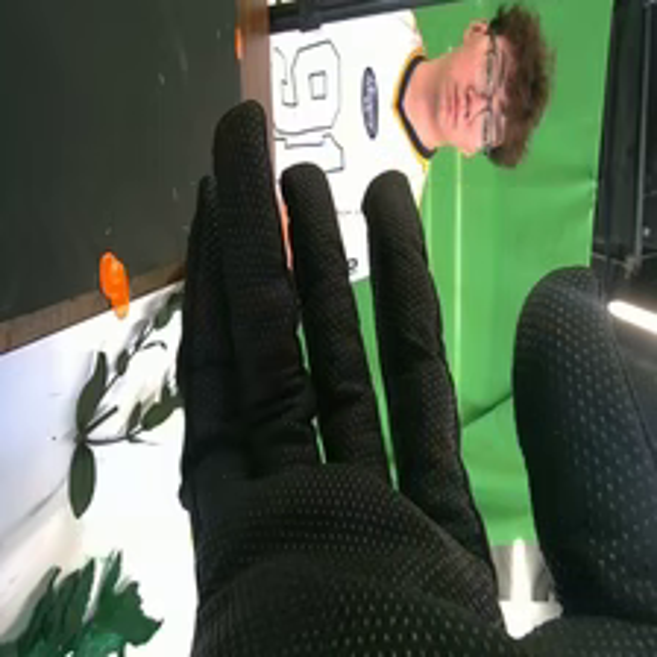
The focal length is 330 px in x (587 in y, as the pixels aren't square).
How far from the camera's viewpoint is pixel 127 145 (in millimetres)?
182

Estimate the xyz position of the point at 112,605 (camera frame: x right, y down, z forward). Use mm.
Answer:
(-113, 81, 170)

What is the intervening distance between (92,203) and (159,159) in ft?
0.189

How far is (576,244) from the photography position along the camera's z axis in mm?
1180

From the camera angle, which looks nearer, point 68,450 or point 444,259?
point 68,450

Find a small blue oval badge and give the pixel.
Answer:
[371,101]

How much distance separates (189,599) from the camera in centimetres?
23.9

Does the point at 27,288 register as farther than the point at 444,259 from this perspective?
No

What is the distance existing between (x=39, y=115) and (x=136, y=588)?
142 millimetres

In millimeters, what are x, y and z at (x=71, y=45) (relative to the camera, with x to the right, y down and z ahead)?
(-118, -72, 149)

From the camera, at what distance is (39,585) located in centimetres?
13.4

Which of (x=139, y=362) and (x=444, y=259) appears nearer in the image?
(x=139, y=362)

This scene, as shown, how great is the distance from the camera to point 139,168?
0.190 meters

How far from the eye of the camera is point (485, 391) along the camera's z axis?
1.248 meters

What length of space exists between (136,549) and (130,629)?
2.3 cm

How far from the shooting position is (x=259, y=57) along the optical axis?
0.405 m

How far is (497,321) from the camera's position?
1.217 meters

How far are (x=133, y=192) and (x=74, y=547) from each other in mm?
106
